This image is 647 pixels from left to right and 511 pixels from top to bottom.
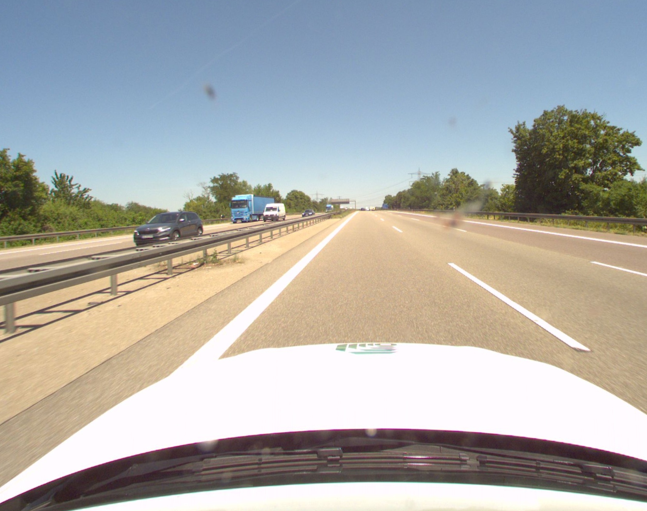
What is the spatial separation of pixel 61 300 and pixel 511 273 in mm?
8764

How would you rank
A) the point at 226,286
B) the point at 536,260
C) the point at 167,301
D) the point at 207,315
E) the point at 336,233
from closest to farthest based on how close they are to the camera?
1. the point at 207,315
2. the point at 167,301
3. the point at 226,286
4. the point at 536,260
5. the point at 336,233

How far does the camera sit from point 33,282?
17.3 ft

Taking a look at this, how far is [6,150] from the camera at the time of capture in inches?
1176

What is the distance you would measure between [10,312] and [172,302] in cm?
244

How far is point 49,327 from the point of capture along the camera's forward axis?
5.60 metres

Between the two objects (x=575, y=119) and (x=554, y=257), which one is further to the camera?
(x=575, y=119)

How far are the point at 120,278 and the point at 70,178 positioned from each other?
4234cm

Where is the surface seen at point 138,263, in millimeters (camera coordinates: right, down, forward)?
(-3403, 94, 7506)

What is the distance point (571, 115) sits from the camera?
29546 millimetres

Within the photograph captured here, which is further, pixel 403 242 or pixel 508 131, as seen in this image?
pixel 508 131

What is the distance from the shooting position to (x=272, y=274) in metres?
8.73

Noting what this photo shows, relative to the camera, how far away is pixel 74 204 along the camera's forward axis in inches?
1740

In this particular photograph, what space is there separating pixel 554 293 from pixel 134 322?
649 cm

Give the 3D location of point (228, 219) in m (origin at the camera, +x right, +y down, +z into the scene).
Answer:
(-15.44, -6.20, 64.31)

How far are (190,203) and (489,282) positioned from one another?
208ft

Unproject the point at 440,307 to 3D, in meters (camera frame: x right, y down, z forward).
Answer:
(1.77, 0.76, 5.58)

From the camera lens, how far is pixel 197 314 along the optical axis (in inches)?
226

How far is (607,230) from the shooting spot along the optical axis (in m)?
18.1

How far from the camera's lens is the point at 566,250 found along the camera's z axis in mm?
11555

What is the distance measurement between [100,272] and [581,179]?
32843 mm

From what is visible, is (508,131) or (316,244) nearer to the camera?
(316,244)

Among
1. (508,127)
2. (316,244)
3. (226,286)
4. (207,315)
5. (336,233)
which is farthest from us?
(508,127)
